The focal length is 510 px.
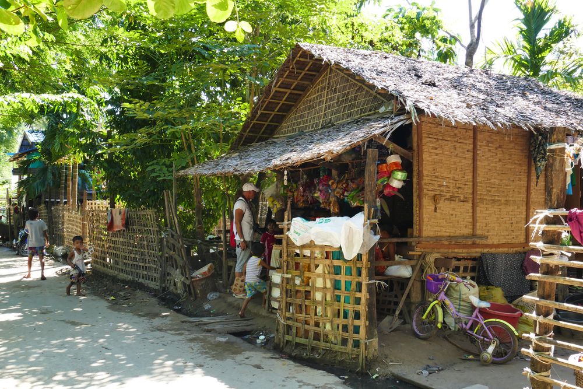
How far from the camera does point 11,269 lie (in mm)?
14547

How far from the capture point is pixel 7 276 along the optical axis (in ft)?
42.9

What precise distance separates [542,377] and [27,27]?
10.1 metres

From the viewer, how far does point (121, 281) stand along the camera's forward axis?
12.1 meters

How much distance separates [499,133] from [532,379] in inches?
177

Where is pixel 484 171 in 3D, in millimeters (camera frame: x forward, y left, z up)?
(7680, -2898, 342)

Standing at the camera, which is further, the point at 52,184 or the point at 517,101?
the point at 52,184

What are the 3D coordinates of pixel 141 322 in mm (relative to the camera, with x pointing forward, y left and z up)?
(8336, 2441, -2094)

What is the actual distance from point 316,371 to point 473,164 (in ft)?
12.6

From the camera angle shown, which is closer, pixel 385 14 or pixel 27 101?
pixel 27 101

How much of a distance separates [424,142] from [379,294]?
8.26 ft

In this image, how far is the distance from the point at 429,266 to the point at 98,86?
9261 millimetres

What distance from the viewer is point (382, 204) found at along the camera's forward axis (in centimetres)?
816

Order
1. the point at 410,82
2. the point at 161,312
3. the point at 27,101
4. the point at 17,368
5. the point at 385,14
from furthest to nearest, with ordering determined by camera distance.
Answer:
the point at 385,14, the point at 27,101, the point at 161,312, the point at 410,82, the point at 17,368

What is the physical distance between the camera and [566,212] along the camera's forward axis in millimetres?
4207

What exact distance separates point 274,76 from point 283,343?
4957 millimetres

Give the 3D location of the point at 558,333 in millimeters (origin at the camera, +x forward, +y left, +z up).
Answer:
(7508, -3921, -2040)

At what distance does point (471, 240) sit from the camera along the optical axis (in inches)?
298

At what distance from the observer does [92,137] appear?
13.0m

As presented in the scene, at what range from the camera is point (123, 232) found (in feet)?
39.6

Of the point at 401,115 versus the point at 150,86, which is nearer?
the point at 401,115

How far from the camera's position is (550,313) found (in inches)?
165

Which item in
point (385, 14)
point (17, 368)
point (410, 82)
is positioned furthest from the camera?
point (385, 14)
